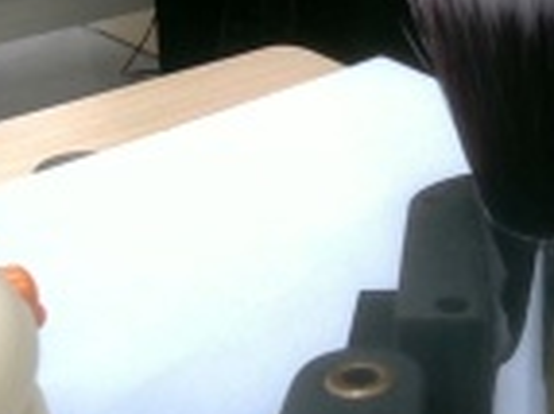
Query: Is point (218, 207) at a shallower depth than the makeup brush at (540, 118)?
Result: No.
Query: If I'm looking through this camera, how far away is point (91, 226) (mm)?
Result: 444 mm.
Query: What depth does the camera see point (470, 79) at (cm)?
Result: 7.9 cm.
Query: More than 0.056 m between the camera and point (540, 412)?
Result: Yes.
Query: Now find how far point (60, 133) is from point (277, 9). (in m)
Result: 1.068 m.
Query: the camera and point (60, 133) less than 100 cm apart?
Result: Yes.
